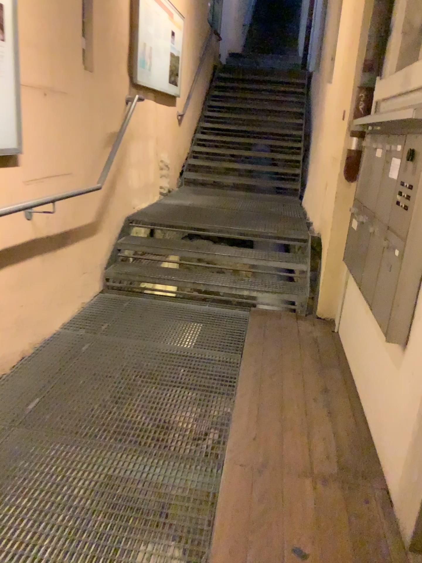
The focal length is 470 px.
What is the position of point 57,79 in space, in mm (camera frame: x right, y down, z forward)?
(-919, -1177, 2795)

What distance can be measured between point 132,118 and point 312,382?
289 cm

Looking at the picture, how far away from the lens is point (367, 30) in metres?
2.90

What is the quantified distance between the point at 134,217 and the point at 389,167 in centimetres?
267

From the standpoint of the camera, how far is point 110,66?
11.7 feet

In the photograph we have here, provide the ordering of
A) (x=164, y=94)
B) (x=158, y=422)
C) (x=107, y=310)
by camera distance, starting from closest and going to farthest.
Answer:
(x=158, y=422) → (x=107, y=310) → (x=164, y=94)

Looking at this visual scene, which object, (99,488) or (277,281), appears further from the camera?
(277,281)

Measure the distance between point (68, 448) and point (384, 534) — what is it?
4.14ft

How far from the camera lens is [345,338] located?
10.1 feet

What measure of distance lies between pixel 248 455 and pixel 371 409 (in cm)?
66

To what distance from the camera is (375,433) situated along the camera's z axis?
2111 millimetres

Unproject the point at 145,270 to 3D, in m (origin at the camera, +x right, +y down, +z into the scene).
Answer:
(-0.54, -0.04, 3.89)

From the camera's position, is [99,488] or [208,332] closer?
[99,488]

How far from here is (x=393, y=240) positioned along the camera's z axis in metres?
1.85

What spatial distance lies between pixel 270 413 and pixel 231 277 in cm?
163

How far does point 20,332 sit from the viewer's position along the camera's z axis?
8.36ft

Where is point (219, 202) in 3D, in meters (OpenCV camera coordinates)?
(0.10, -0.76, 4.84)

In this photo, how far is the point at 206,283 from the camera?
370 centimetres

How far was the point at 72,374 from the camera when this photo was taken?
8.22 ft

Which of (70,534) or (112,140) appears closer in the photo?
(70,534)

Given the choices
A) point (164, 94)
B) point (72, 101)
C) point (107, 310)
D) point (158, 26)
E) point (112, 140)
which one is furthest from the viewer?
point (164, 94)

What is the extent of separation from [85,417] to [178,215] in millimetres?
2520

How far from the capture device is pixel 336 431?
2.20 meters
